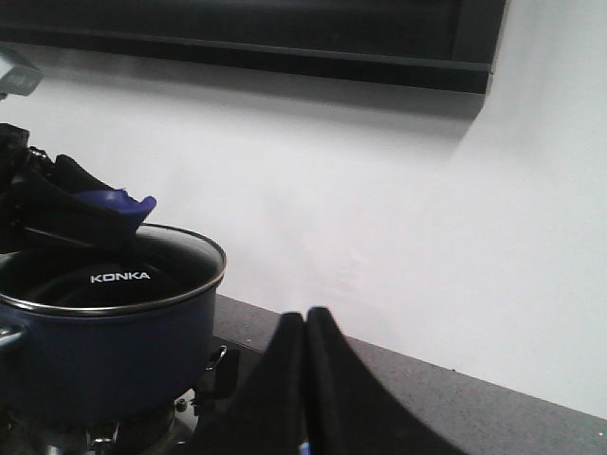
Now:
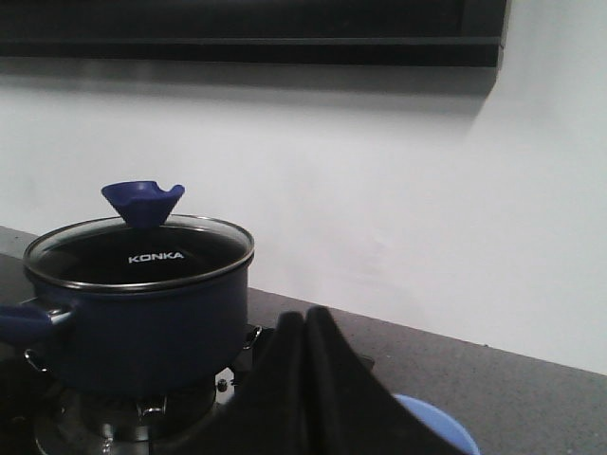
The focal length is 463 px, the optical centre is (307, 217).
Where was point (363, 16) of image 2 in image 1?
[354, 31]
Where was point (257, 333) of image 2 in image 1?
[222, 353]
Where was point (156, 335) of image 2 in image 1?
[112, 360]
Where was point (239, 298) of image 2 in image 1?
[207, 319]
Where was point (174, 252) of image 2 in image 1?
[140, 272]
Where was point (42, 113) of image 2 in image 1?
[11, 96]
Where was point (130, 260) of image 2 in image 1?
[92, 279]
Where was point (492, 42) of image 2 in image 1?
[483, 69]
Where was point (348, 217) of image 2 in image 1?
[325, 231]
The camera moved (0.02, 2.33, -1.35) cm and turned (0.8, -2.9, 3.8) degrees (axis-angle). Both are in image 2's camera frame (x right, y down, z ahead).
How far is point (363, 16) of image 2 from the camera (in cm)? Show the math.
Same point in image 1: (354, 31)
Lens distortion: small
With the camera's turn undone = (354, 31) rotated by (-0.8, 2.9, -3.8) degrees = (365, 34)
Shift in y = 34 - 16 = 18 px
Pixels from centre = 34 - 217 = -183 px
Depth = (focal length * move down - pixels from centre * move ahead) / shift = (463 * 2.33 - (-183) * (-1.35)) / 18 = (1078.79 - 247.05) / 18 = 831.74 / 18 = 46.2 cm
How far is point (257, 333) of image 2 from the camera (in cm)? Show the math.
Same point in image 1: (222, 353)
Lens distortion: small
With the camera's turn undone = (222, 353) rotated by (-0.8, 2.9, -3.8) degrees = (255, 364)
Shift in y = 364 - 333 = 31 px
Pixels from centre = 364 - 217 = 147 px
Depth = (focal length * move down - pixels from centre * move ahead) / shift = (463 * 2.33 - 147 * (-1.35)) / 31 = (1078.79 - (-198.45)) / 31 = 1277.24 / 31 = 41.2 cm
